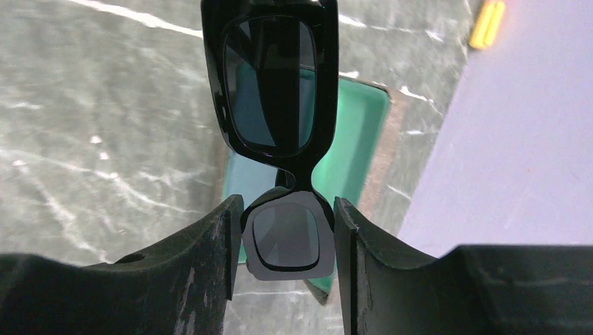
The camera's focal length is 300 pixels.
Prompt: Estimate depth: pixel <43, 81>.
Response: 0.148m.

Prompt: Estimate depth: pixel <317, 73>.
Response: 0.112m.

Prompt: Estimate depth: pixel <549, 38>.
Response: 0.287m.

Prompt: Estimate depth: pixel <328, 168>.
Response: 0.223m.

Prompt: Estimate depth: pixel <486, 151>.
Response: 0.330m.

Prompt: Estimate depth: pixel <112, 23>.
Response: 0.154m.

